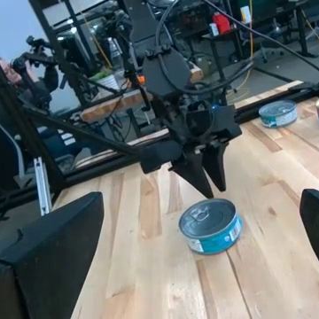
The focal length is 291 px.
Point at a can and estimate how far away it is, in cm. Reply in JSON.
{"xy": [210, 225], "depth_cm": 39.7}
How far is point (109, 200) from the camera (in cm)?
63.2
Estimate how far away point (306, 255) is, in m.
0.342
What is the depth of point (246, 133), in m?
0.702
